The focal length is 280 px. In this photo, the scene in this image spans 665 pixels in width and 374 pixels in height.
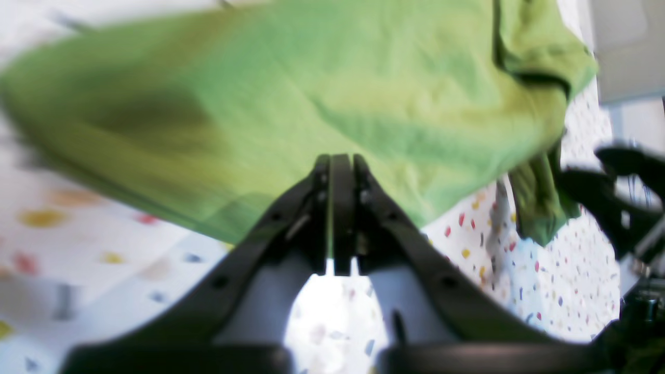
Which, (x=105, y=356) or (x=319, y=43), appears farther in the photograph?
(x=319, y=43)

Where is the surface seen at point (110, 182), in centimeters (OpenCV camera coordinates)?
(-9.7, -0.3, 11.9)

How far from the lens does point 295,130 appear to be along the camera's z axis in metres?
0.167

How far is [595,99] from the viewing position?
446 millimetres

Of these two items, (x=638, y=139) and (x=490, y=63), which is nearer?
(x=490, y=63)

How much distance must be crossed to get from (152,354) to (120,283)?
0.105m

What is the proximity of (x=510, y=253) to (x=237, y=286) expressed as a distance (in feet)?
1.035

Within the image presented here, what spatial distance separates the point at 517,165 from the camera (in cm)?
27.2

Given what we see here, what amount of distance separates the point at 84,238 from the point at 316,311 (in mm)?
119

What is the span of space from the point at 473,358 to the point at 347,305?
0.499 feet

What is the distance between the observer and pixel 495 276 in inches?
11.06

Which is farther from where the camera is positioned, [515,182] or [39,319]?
[515,182]

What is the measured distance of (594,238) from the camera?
406 mm

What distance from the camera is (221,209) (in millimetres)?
141

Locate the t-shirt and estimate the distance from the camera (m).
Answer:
(363, 93), 0.191 m

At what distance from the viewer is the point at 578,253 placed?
0.381m

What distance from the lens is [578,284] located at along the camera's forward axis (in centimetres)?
37.9

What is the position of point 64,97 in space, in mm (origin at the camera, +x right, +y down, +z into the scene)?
(-109, -37, 110)
